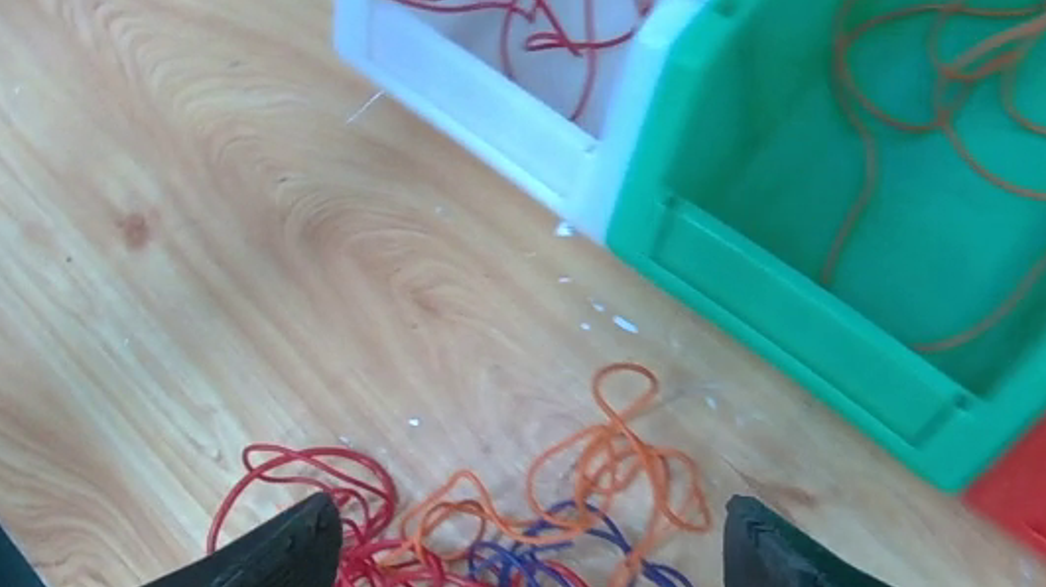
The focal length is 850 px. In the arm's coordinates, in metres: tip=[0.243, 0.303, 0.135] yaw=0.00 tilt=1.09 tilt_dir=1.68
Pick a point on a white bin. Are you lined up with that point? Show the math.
White bin: pixel (426, 54)
Where the gripper would land if lowered straight down: (628, 547)
Error right in the image ≈ -0.055 m
Error up in the image ≈ 0.151 m
Image right, in the arm's axes = (cos(yaw), sin(yaw)) = (cos(0.00), sin(0.00)) = (1.000, 0.000)
Image up, in the arm's axes = (-sin(yaw), cos(yaw)) = (0.000, 1.000)
Move = error right × image right + error up × image up = -0.055 × (1.000, 0.000) + 0.151 × (0.000, 1.000) = (-0.055, 0.151) m
Target = tip + move = (0.243, 0.303) + (-0.055, 0.151) = (0.188, 0.454) m
Distance to move = √((-0.055)² + 0.151²) = 0.161 m
Lined up (within 0.02 m)? 0.161 ≥ 0.02, so no
